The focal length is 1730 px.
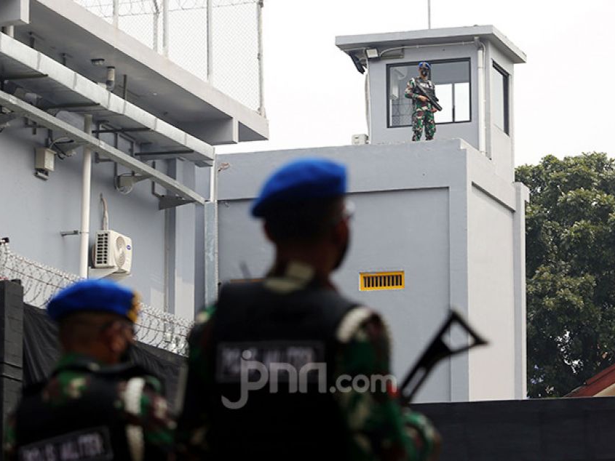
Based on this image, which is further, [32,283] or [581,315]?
[581,315]

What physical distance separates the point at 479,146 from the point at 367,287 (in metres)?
4.43

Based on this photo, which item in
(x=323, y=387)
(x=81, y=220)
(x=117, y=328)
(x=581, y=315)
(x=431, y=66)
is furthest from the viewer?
(x=581, y=315)

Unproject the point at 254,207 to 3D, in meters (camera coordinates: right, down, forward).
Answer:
(-0.15, -0.07, 4.99)

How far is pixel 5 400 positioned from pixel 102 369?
11.4m

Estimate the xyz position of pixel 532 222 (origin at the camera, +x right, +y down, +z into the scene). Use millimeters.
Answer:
(6127, -228, 47117)

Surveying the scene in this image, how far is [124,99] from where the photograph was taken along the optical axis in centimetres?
2267

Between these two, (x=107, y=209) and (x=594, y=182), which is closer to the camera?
(x=107, y=209)

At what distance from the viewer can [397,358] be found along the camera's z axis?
2915 cm

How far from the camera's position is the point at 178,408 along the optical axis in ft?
16.8

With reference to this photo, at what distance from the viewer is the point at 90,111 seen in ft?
70.1

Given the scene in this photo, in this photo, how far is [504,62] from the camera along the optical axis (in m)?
34.1

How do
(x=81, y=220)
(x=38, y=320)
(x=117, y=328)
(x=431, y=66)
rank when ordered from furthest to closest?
(x=431, y=66), (x=81, y=220), (x=38, y=320), (x=117, y=328)

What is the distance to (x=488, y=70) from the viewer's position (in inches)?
1298

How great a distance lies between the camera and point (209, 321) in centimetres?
506

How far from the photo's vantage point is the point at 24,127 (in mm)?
20503

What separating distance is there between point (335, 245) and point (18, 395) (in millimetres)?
12884

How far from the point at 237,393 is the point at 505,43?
2904cm

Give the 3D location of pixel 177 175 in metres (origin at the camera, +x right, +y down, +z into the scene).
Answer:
(-1.90, -0.80, 25.11)

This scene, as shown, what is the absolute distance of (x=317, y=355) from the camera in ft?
15.8

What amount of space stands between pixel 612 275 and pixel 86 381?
1644 inches

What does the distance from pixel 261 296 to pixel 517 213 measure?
27.8 metres

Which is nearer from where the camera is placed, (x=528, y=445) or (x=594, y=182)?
(x=528, y=445)
